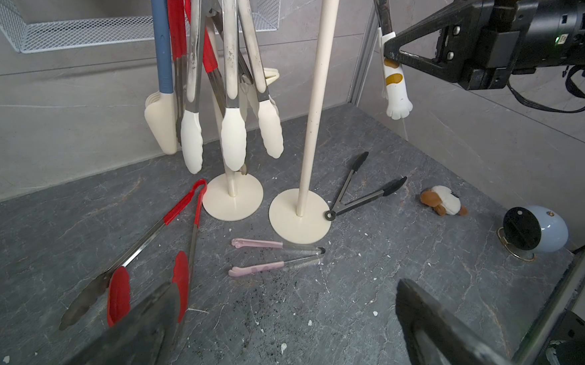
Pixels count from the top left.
viewer distance to the surface at column 352, row 1	65.1 cm.
distance camera to the surface at column 79, row 287	37.5 cm.
which nearer the surface at column 294, row 57 vs the surface at column 99, row 264	The surface at column 99, row 264.
viewer distance to the surface at column 349, row 50	75.8 cm.
camera depth of the surface at column 358, row 183	59.3 cm.
